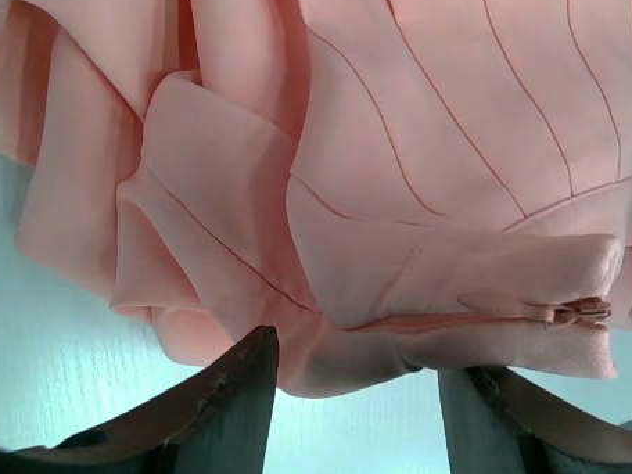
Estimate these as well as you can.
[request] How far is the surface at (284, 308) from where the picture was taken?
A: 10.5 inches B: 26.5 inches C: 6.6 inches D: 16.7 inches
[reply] C: 6.6 inches
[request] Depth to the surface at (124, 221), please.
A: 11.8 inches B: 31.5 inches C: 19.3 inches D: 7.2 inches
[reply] D: 7.2 inches
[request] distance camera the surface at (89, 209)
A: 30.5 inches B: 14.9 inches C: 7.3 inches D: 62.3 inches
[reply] C: 7.3 inches
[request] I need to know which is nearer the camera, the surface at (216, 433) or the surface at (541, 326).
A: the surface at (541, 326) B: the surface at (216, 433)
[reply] B: the surface at (216, 433)
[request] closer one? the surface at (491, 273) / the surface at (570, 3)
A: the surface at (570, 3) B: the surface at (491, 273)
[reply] B: the surface at (491, 273)
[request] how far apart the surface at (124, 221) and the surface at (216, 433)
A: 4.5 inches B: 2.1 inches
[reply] A: 4.5 inches
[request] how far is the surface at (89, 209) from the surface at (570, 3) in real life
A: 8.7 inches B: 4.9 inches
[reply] A: 8.7 inches
